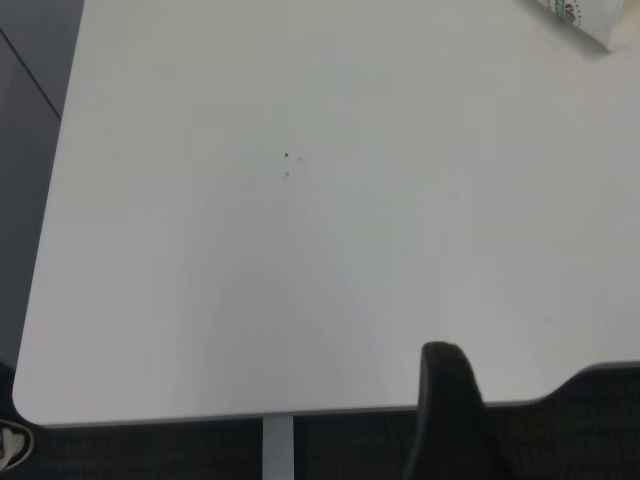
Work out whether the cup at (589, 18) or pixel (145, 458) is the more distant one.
Pixel (145, 458).

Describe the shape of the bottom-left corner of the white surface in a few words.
Smoothly rounded

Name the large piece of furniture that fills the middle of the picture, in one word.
Table

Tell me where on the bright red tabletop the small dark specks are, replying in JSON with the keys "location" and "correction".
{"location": "left of centre, in the upper half of the picture", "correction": "the tabletop is white, not bright red"}

